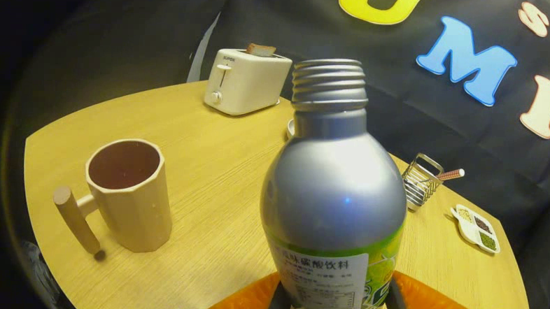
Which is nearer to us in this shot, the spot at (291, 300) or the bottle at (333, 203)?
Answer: The bottle at (333, 203) is the nearer one.
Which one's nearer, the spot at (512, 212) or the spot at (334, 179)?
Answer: Closer: the spot at (334, 179)
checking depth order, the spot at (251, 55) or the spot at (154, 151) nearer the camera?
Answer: The spot at (154, 151) is closer to the camera.
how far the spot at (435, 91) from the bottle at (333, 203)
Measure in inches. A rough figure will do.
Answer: Best guess: 30 inches.
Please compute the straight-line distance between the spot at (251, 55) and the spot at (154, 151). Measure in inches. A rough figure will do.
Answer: Roughly 17 inches in a straight line.
